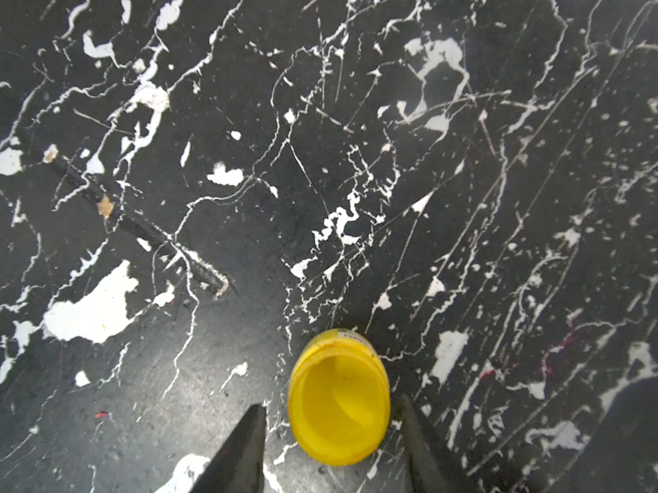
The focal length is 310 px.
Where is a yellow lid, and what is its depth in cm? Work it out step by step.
Pixel: (344, 427)
Endpoints: (288, 397), (389, 397)
Apparent size = 389 - 288 = 101 px
True size: about 3.0 cm
Distance = focal length * true size / apparent size = 310 * 3.0 / 101 = 9.2 cm
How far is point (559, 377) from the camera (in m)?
0.12
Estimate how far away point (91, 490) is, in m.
0.12
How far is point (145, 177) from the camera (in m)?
0.13
